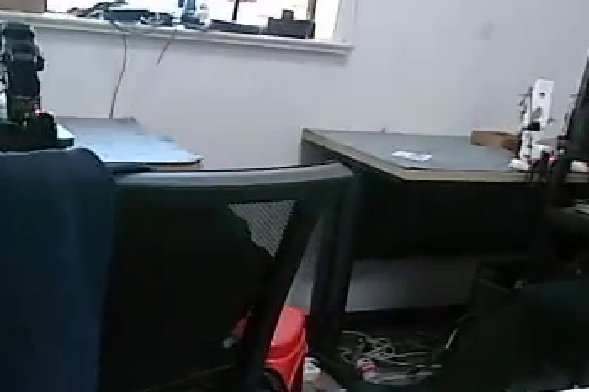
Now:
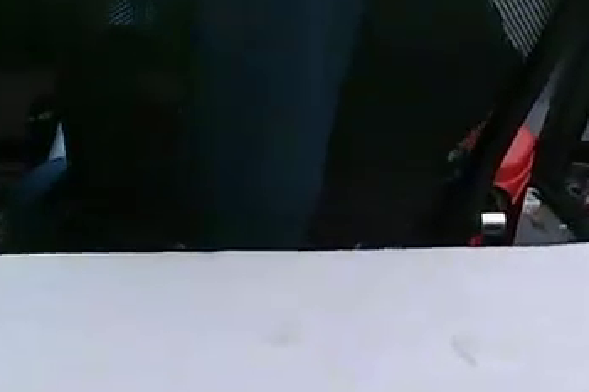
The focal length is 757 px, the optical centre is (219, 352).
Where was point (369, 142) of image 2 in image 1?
[144, 340]
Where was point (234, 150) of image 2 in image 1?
[7, 362]
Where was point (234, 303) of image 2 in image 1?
out of view
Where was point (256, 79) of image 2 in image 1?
[22, 295]
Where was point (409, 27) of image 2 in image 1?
[165, 240]
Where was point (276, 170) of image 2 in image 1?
[53, 378]
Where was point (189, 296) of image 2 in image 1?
out of view
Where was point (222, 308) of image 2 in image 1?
out of view
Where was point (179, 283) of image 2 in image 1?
out of view
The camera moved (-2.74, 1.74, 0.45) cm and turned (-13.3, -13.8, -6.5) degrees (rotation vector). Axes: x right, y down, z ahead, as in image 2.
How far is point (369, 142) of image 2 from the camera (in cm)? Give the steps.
Match in image 1: (144, 340)
Lens distortion: small
With the camera's turn undone = (144, 340) rotated by (13.3, 13.8, 6.5) degrees = (341, 161)
Parallax in x = 341 - 369 = -28 px
Pixels from centre = 341 - 219 = 122 px
Depth = (focal length · move right - pixels from centre · move ahead) / parallax = (757 · (-2.74) - 122 · 0.45) / (-28) = (-2074.18 - 54.9) / (-28) = -2129.08 / (-28) = 76.0 cm
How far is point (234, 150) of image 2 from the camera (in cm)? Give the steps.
Match in image 1: (7, 362)
Lens distortion: small
With the camera's turn undone = (7, 362) rotated by (13.3, 13.8, 6.5) degrees = (202, 172)
Parallax in x = 202 - 234 = -32 px
Pixels from centre = 202 - 219 = -17 px
Depth = (focal length · move right - pixels from centre · move ahead) / parallax = (757 · (-2.74) - (-17) · 0.45) / (-32) = (-2074.18 - (-7.65)) / (-32) = -2066.53 / (-32) = 64.6 cm
